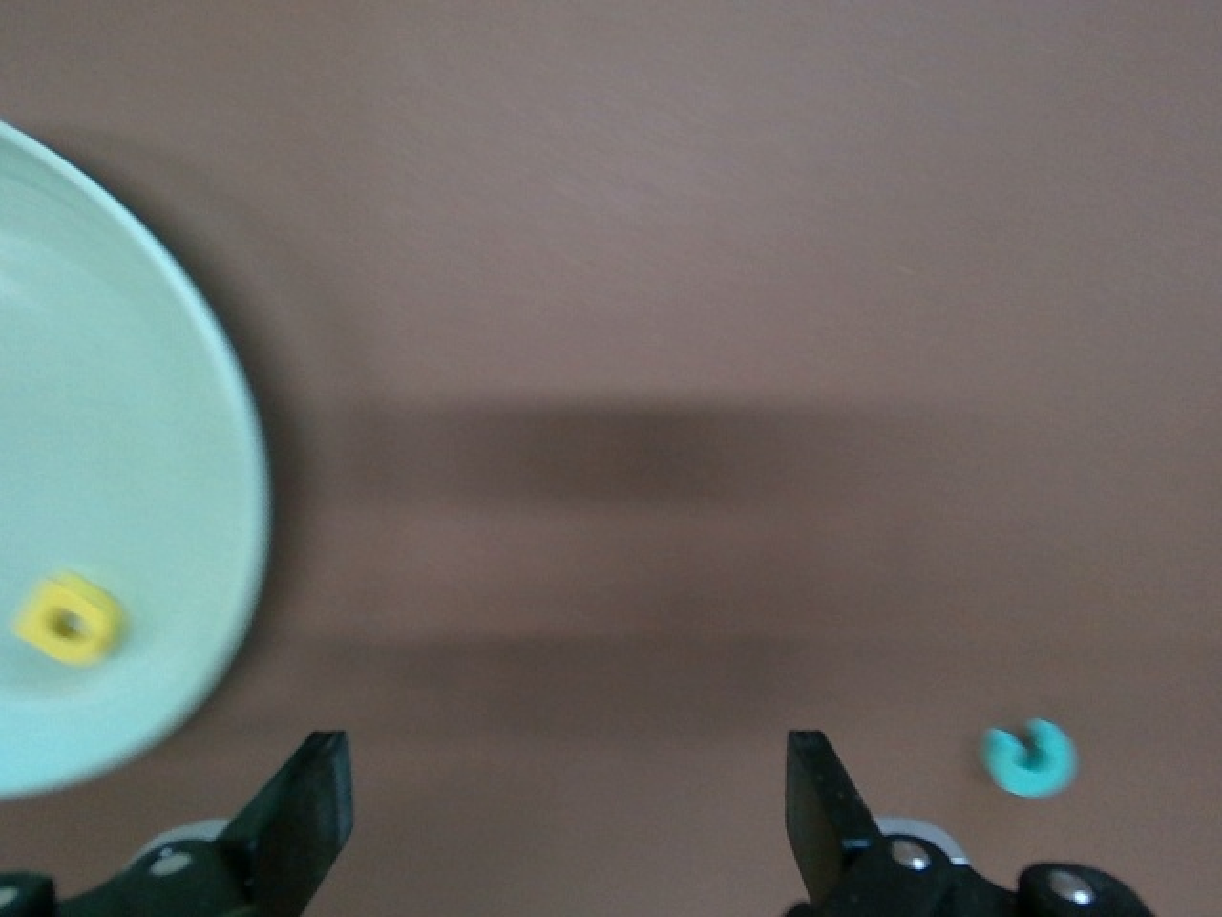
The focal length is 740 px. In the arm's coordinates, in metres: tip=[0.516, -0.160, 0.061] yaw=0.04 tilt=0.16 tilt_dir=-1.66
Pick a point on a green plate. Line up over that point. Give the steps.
Green plate: at (134, 463)
Going straight down, the gripper lands at: (588, 610)
Error right in the image ≈ -0.133 m
Error up in the image ≈ 0.050 m
Image right, in the arm's axes = (cos(yaw), sin(yaw)) = (cos(0.04), sin(0.04)) = (0.999, 0.040)
Image up, in the arm's axes = (-sin(yaw), cos(yaw)) = (-0.040, 0.999)
Move = error right × image right + error up × image up = -0.133 × (0.999, 0.040) + 0.050 × (-0.040, 0.999) = (-0.135, 0.045) m
Goal = tip + move = (0.516, -0.160) + (-0.135, 0.045) = (0.381, -0.115) m
Distance to move = √((-0.135)² + 0.045²) = 0.142 m
Lined up before the move (within 0.02 m)? 0.142 ≥ 0.02, so no
